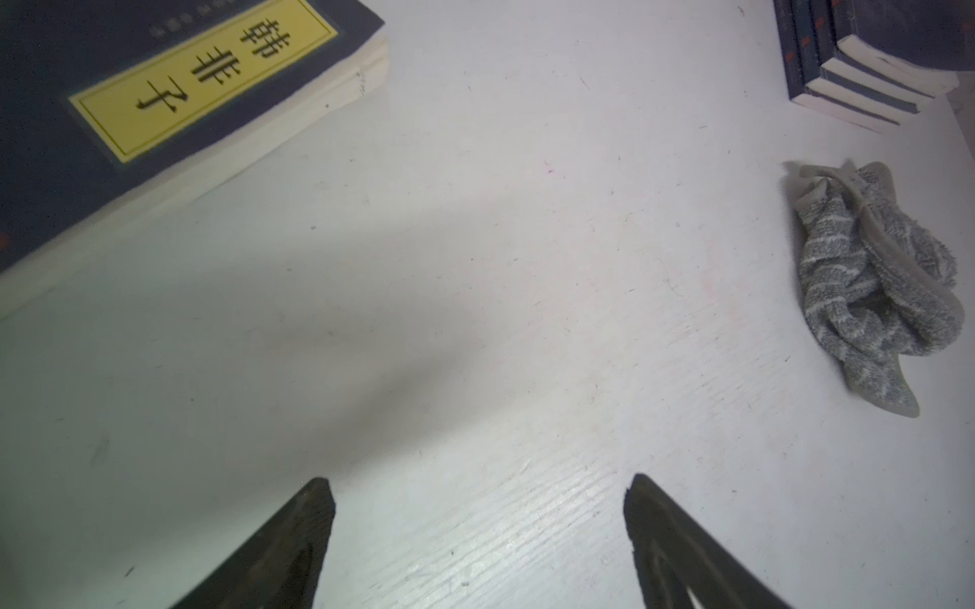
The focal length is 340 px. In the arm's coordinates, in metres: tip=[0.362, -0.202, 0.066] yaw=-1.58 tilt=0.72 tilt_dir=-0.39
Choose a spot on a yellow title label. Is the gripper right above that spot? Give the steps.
Yellow title label: pixel (140, 106)
Spot straight below the gripper: (440, 447)
Error right in the image ≈ -0.115 m
Error up in the image ≈ 0.120 m
Image right, in the arm's axes = (cos(yaw), sin(yaw)) = (cos(-1.58), sin(-1.58)) = (-0.009, -1.000)
Image up, in the arm's axes = (-sin(yaw), cos(yaw)) = (1.000, -0.009)
Move = error right × image right + error up × image up = -0.115 × (-0.009, -1.000) + 0.120 × (1.000, -0.009) = (0.121, 0.114) m
Target = tip + move = (0.362, -0.202) + (0.121, 0.114) = (0.483, -0.088) m
Distance to move = √(0.121² + 0.114²) = 0.166 m
Lined up (within 0.02 m)? 0.166 ≥ 0.02, so no
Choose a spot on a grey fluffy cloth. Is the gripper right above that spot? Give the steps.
Grey fluffy cloth: pixel (881, 305)
Spot straight below the gripper: (440, 447)
Error right in the image ≈ 0.292 m
Error up in the image ≈ 0.069 m
Image right, in the arm's axes = (cos(yaw), sin(yaw)) = (cos(-1.58), sin(-1.58)) = (-0.009, -1.000)
Image up, in the arm's axes = (-sin(yaw), cos(yaw)) = (1.000, -0.009)
Move = error right × image right + error up × image up = 0.292 × (-0.009, -1.000) + 0.069 × (1.000, -0.009) = (0.066, -0.293) m
Target = tip + move = (0.362, -0.202) + (0.066, -0.293) = (0.428, -0.495) m
Distance to move = √(0.066² + (-0.293)²) = 0.300 m
Lined up (within 0.02 m)? 0.300 ≥ 0.02, so no
